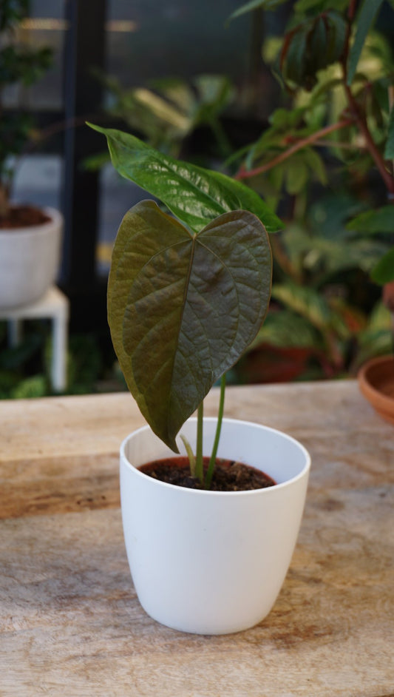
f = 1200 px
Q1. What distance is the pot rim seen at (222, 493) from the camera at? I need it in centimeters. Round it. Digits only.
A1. 90

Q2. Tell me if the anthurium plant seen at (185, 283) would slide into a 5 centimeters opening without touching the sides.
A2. no

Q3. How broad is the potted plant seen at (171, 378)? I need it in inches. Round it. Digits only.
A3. 5

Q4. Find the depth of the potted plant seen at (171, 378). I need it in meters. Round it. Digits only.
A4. 0.85

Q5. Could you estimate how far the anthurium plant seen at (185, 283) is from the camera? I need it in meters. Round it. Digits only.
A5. 0.85

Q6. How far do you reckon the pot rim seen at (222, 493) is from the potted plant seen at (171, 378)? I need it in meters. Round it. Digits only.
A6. 0.10

